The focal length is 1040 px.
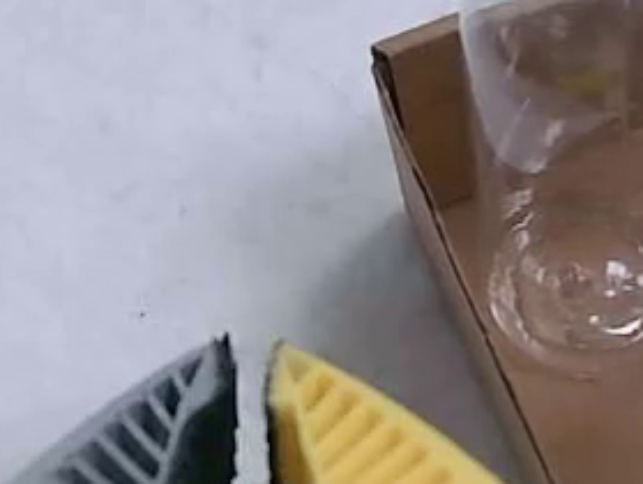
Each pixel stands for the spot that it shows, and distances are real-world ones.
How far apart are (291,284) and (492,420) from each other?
5.7 cm

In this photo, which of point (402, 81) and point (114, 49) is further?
point (114, 49)

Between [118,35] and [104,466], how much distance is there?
201 millimetres

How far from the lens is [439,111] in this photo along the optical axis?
207mm

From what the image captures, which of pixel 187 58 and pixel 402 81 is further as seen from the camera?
pixel 187 58

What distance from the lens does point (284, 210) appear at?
25.0 centimetres

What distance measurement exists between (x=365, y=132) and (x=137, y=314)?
72mm

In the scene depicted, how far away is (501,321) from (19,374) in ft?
0.358

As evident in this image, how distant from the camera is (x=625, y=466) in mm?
204

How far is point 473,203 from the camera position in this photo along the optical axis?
0.227 meters

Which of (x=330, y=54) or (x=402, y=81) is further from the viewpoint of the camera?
(x=330, y=54)

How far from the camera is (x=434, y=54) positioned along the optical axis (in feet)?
0.635

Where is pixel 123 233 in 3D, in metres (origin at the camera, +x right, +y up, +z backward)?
(-0.049, 0.002, -0.255)

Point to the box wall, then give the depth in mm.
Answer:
(427, 127), 211 mm

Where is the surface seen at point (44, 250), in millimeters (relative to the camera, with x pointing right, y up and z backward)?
(-68, -2, -256)

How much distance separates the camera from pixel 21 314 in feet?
0.811

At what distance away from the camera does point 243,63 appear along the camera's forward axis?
0.276m

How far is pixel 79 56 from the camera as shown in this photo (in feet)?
0.945
